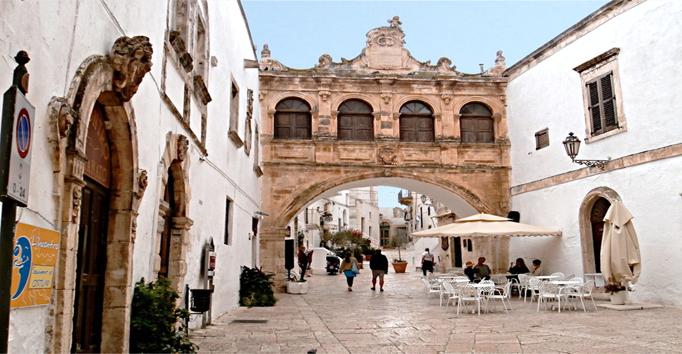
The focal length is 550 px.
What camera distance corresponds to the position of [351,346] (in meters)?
6.25

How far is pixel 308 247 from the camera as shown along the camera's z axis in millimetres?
33062

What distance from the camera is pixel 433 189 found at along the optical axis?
17.1 m

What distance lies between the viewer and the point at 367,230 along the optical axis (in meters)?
54.6

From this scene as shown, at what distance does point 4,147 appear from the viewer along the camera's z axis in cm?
189

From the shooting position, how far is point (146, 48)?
427cm

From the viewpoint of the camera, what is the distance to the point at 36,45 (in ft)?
9.87

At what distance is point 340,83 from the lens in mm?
16672

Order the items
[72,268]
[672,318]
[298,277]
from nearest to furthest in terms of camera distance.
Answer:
[72,268]
[672,318]
[298,277]

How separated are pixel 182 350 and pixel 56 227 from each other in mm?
2388

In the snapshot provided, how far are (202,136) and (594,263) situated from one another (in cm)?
940

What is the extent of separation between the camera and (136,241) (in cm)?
523

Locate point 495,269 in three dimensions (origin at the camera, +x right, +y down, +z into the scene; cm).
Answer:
(466, 280, 1661)

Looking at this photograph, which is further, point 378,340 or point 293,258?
point 293,258

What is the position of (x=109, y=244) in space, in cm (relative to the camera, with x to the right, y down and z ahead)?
(-203, 59, 481)

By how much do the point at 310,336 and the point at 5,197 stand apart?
568 cm

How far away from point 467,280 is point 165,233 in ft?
18.0

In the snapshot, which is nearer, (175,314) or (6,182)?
(6,182)

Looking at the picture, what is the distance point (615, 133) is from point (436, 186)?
5.86 metres

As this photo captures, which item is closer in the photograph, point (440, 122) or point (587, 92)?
point (587, 92)

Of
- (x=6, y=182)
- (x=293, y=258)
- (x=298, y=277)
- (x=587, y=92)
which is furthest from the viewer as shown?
(x=298, y=277)

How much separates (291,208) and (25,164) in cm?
1397

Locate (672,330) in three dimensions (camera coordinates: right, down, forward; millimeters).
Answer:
(4222, 1951, 7000)
